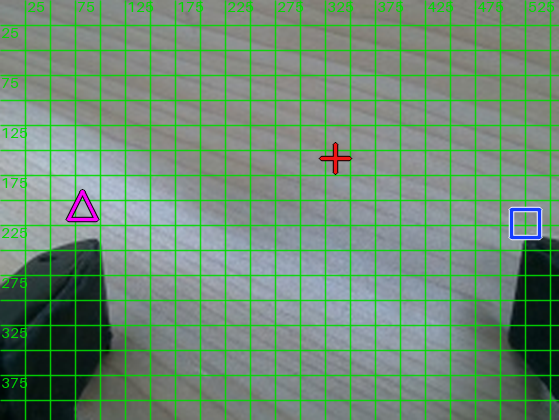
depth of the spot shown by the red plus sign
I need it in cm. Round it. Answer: 12 cm
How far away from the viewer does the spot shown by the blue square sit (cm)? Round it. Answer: 12 cm
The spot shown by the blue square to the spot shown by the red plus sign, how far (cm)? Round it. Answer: 5 cm
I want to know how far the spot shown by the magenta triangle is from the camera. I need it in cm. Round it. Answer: 12 cm
